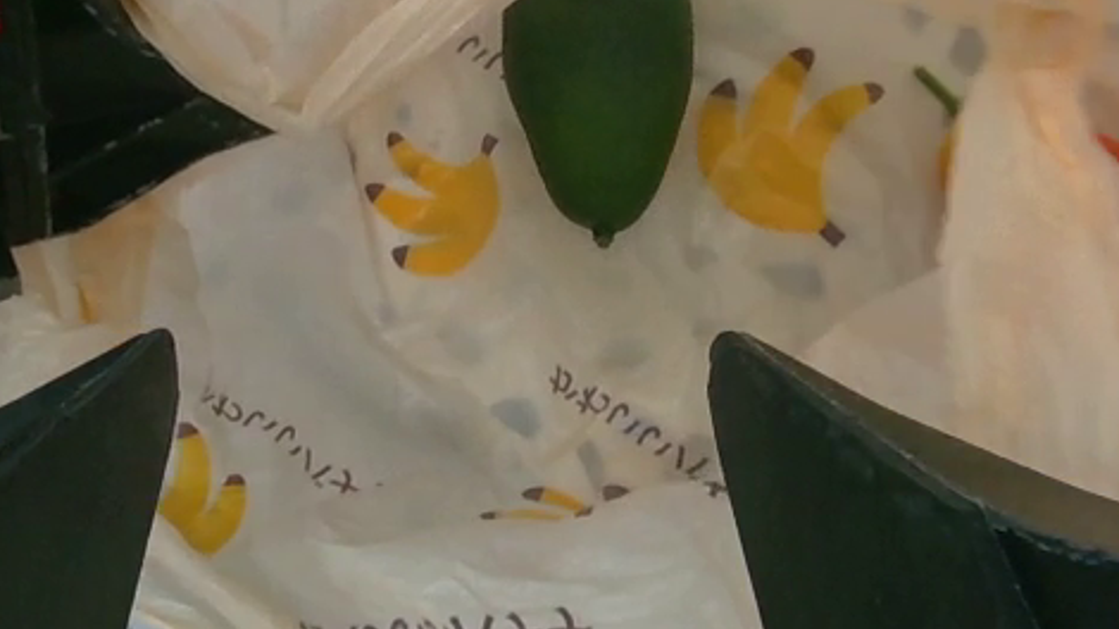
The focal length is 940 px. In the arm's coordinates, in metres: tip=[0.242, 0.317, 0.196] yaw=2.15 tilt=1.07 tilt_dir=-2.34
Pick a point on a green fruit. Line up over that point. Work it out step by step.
Green fruit: at (598, 82)
Going straight down, the gripper lands at: (645, 370)
Error right in the picture ≈ -0.004 m
Error up in the picture ≈ 0.085 m
Picture right, in the arm's axes = (cos(yaw), sin(yaw)) = (cos(2.15), sin(2.15)) = (-0.547, 0.837)
Picture up, in the arm's axes = (-sin(yaw), cos(yaw)) = (-0.837, -0.547)
Move = error right × picture right + error up × picture up = -0.004 × (-0.547, 0.837) + 0.085 × (-0.837, -0.547) = (-0.069, -0.050) m
New position = tip + move = (0.242, 0.317) + (-0.069, -0.050) = (0.173, 0.267) m
Length of the move = √((-0.069)² + (-0.050)²) = 0.085 m
Lined up before moving (within 0.02 m)? 0.085 ≥ 0.02, so no
